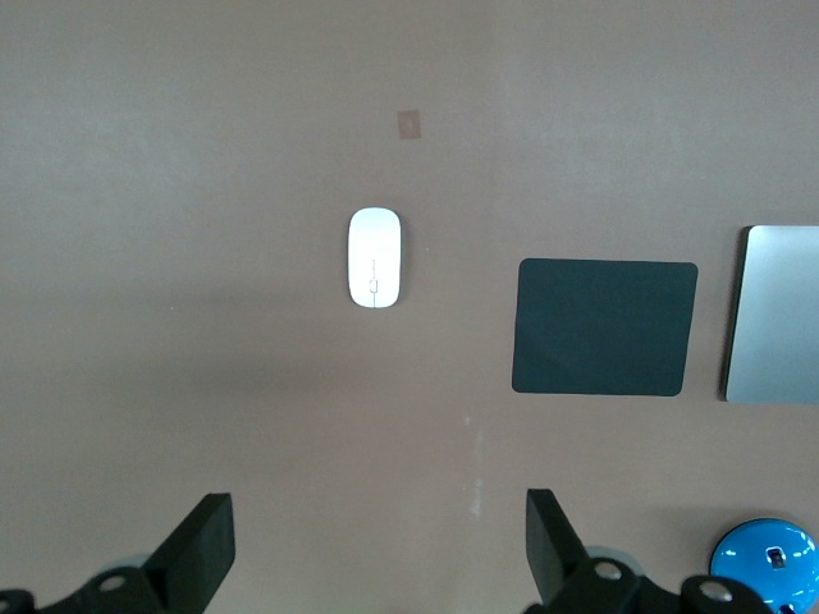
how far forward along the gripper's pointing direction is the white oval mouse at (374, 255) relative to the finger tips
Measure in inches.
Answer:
15.7 inches ahead.
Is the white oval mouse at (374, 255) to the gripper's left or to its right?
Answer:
Left, judging by the image.
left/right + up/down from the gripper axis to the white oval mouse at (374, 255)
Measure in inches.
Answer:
Go 1.3 inches to the left and 3.6 inches up.
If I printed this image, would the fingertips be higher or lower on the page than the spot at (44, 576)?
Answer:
The fingertips are higher in the image.
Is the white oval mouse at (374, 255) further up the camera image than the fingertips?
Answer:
Yes.
